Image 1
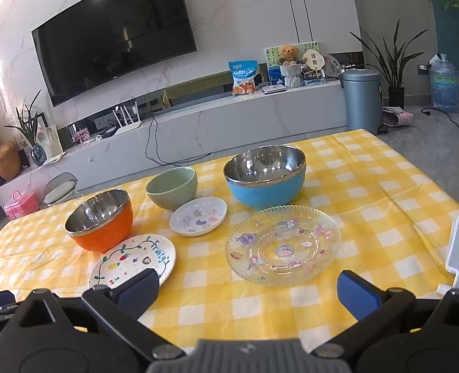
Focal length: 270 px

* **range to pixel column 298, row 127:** 177.8 cm
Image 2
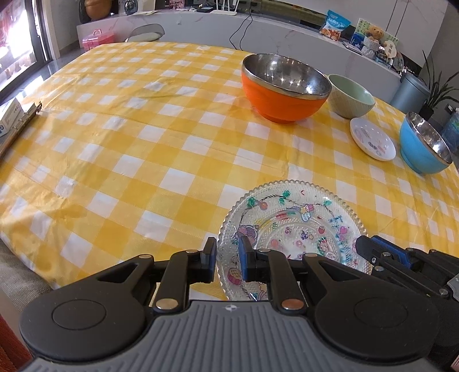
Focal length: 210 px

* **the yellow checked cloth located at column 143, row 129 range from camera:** 25.8 cm
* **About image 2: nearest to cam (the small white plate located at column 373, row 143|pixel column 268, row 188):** pixel column 268, row 188
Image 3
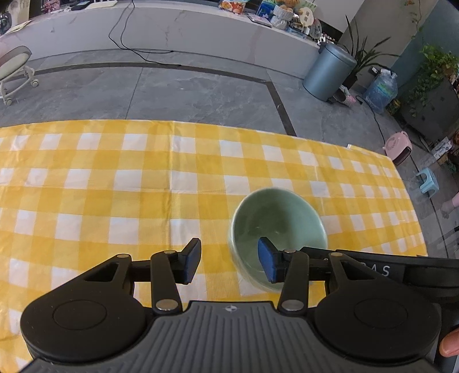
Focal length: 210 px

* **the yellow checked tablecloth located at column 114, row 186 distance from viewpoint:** 20.7 cm
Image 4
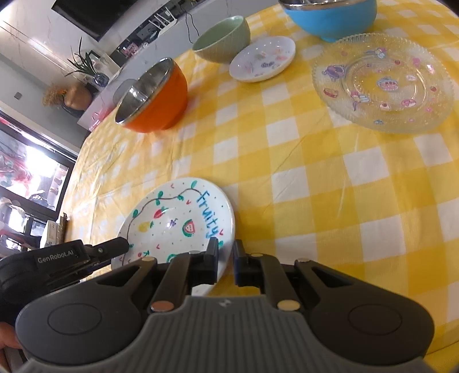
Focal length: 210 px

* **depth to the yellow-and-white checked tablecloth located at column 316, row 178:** 15.8 cm
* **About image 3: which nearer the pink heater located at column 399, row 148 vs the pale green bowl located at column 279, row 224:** the pale green bowl
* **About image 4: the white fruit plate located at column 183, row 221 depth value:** 19.5 cm
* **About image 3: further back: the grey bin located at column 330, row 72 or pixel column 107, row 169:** the grey bin located at column 330, row 72
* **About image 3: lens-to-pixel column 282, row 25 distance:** 109.6 cm
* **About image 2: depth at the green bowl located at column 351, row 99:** 28.0 cm
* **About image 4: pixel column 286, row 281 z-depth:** 7.1 cm
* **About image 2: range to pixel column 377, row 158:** 27.4 cm
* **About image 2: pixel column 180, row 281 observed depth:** 7.3 cm
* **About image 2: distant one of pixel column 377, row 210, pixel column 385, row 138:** pixel column 385, row 138
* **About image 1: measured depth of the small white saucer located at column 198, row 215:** 46.5 cm
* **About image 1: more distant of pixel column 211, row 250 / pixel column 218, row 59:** pixel column 218, row 59
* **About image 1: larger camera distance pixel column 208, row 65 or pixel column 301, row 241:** pixel column 208, row 65
